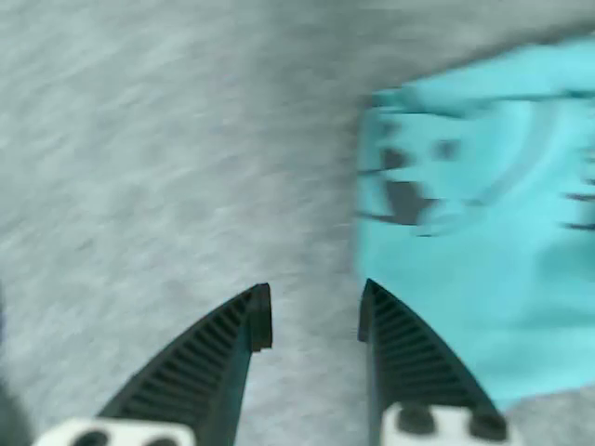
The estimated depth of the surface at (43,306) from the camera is 22.7 cm.
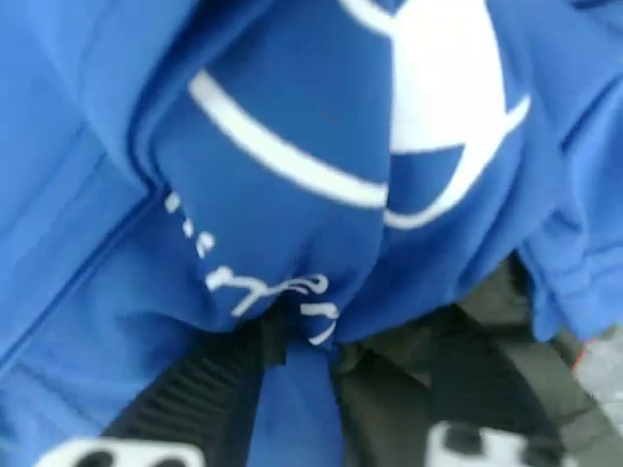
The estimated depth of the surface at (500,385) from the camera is 9.0 cm.
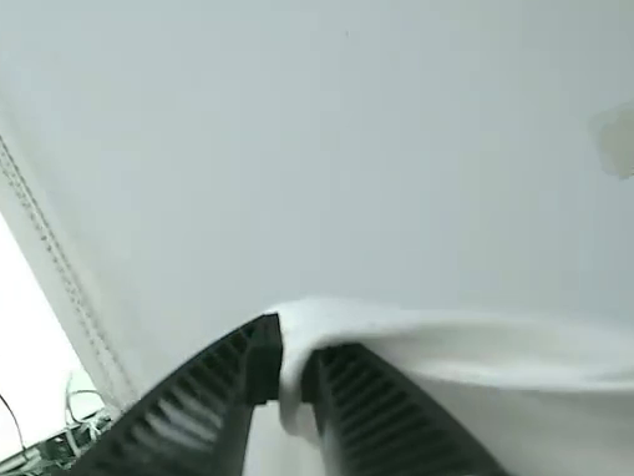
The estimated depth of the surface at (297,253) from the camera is 61.8 cm.
